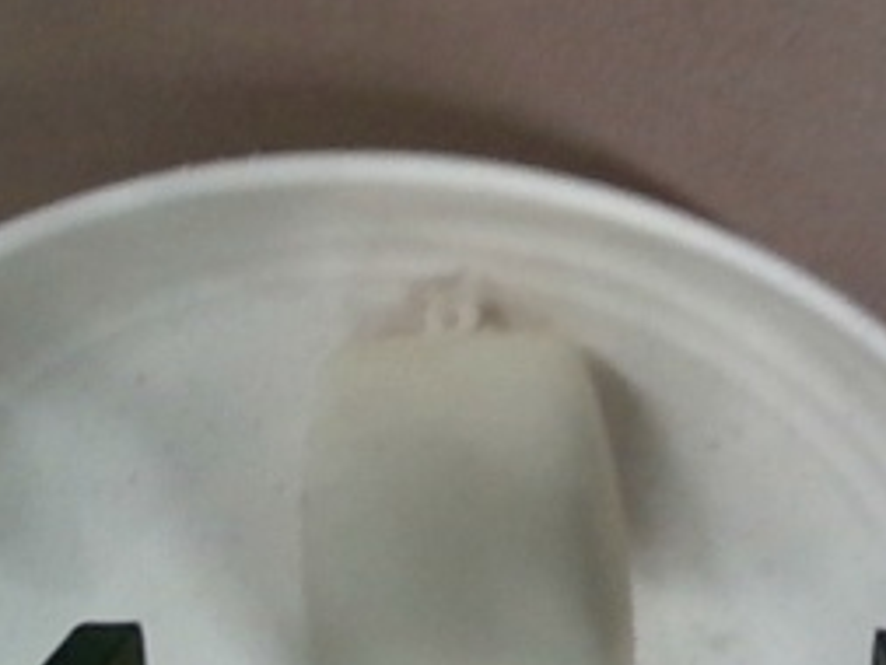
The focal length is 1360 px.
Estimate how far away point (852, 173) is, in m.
0.176
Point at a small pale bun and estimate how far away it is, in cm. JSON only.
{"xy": [464, 582], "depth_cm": 16.4}
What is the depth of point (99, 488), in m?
0.174
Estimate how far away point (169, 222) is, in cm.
16.2
